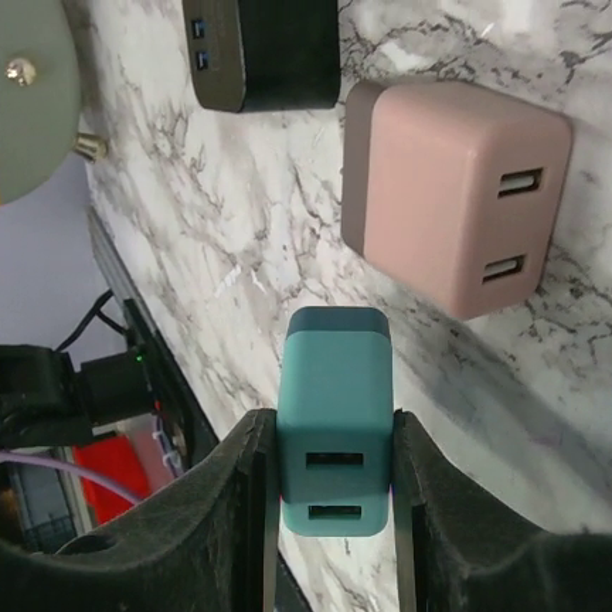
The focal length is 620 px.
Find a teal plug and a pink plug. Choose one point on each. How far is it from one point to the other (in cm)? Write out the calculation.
Teal plug: at (333, 420), depth ≈ 13.1 cm
Pink plug: at (455, 196), depth ≈ 11.5 cm
Gap in the image plane ≈ 5.0 cm
Depth gap = 13.1 - 11.5 = 1.6 cm
Distance = √(gap in the image plane² + depth gap²) = √(5.0² + 1.6²) = 5.2 cm
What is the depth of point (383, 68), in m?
0.166
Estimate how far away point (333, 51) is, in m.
0.181
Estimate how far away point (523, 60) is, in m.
0.125
